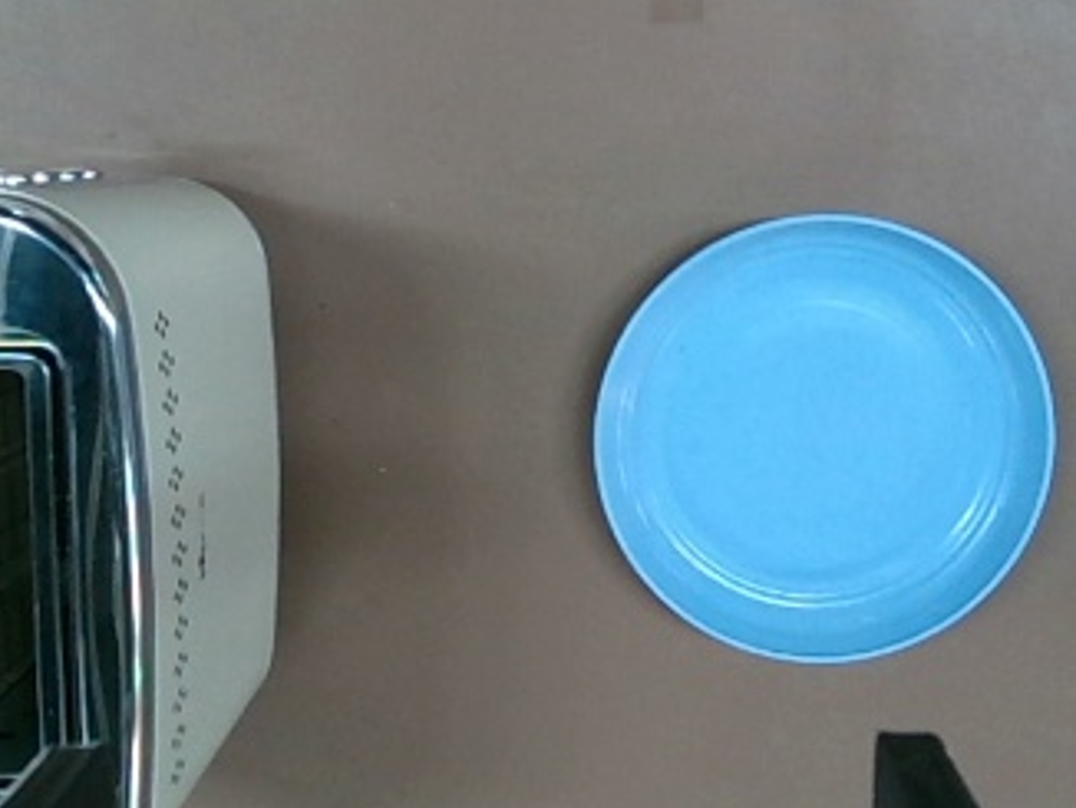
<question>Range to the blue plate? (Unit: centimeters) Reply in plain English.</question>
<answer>Along the camera's viewing axis, the blue plate is 56.6 cm out.</answer>
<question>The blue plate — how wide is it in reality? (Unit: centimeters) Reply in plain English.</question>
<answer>The span of the blue plate from edge to edge is 19.7 cm.</answer>
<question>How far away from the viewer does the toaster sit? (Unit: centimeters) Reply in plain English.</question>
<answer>Seen from the camera, the toaster lies at a depth of 38.9 cm.</answer>
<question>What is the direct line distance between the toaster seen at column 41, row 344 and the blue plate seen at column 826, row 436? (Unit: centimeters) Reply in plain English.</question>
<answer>Going straight from the toaster seen at column 41, row 344 to the blue plate seen at column 826, row 436 covers 32.9 cm.</answer>
